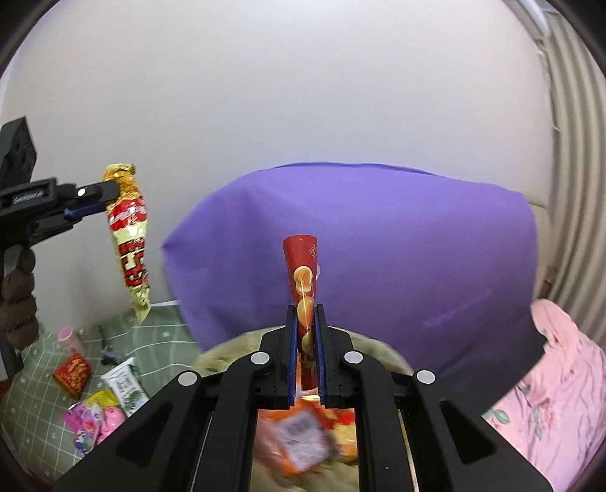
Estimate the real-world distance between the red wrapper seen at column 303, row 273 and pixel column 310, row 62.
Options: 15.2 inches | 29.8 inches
15.2 inches
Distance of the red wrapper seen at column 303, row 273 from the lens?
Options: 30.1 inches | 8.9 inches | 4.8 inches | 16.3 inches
4.8 inches
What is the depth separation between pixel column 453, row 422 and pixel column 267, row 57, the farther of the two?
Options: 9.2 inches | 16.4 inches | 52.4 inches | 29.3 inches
9.2 inches
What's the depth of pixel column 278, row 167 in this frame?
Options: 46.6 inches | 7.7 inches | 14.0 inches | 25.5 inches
14.0 inches
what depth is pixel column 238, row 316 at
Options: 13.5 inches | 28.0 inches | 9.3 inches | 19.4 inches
13.5 inches
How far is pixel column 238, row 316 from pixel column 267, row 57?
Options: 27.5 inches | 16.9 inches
16.9 inches
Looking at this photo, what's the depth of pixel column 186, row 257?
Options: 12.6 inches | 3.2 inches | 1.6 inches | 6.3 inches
12.6 inches
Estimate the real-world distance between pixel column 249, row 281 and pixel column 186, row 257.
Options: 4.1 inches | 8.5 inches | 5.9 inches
4.1 inches
